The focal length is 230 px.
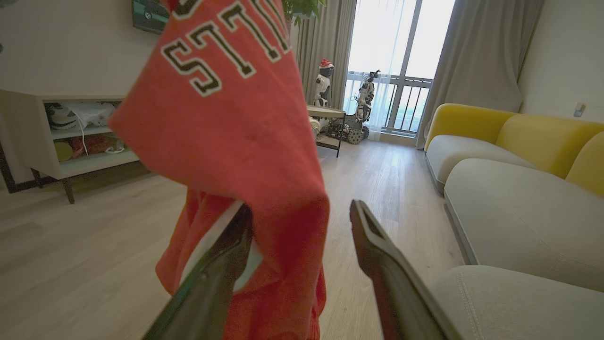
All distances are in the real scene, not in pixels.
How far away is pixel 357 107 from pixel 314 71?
0.915 metres

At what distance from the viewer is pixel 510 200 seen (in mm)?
820

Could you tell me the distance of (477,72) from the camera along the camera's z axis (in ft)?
9.260

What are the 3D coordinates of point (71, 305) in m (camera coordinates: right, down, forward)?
(-0.650, 0.386, 0.634)

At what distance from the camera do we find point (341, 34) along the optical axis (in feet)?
11.136

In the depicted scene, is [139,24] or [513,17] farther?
[513,17]

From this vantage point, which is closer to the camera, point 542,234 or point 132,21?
point 542,234

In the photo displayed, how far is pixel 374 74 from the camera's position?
3209 mm

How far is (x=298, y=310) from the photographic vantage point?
110mm

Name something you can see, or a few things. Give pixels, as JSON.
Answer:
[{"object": "cloth", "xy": [227, 118]}]

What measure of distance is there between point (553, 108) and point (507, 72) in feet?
2.846

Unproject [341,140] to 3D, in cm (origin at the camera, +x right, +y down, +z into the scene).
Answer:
(58.7, -42.2, 335.9)

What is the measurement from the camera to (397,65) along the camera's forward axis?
343.1cm

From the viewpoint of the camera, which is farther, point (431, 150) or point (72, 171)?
point (431, 150)

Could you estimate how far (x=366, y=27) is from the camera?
11.112 ft

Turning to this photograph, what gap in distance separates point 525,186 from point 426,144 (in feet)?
6.270

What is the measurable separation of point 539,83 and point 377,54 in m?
1.917

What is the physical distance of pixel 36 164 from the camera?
1.102 meters
